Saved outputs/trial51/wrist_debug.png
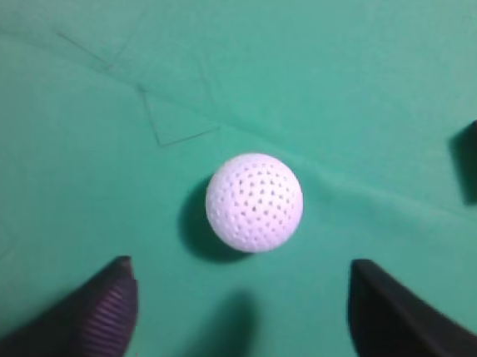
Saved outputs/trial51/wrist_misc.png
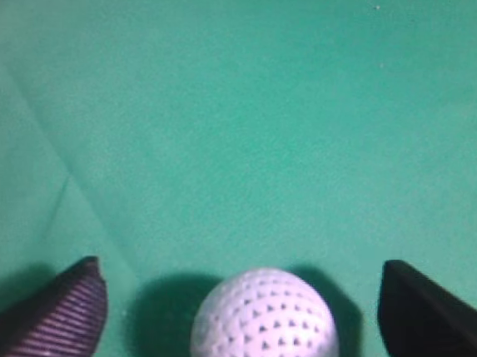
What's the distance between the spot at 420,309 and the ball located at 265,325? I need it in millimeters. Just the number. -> 36
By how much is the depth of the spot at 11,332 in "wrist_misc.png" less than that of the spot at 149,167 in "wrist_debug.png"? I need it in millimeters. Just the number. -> 119
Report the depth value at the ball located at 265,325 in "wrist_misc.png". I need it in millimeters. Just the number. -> 95
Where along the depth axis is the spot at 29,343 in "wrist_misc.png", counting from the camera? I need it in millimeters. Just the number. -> 80
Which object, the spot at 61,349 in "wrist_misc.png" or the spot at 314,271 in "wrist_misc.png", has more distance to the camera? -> spot at 314,271 in "wrist_misc.png"
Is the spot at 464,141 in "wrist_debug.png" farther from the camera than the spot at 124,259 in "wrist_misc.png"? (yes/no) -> yes
